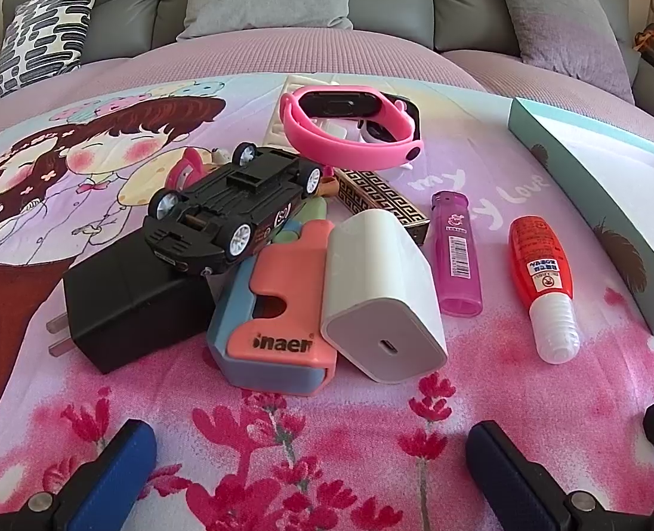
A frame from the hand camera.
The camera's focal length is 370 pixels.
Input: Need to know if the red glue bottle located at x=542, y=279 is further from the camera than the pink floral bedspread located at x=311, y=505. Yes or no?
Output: Yes
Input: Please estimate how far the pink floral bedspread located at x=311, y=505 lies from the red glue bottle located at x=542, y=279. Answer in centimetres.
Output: About 12.0 cm
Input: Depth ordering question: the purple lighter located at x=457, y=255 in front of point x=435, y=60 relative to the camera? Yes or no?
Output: Yes
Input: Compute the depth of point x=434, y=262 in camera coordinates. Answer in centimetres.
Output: About 15.4 cm
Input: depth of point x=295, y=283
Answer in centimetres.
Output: About 12.0 cm
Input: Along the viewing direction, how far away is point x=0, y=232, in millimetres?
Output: About 172 mm
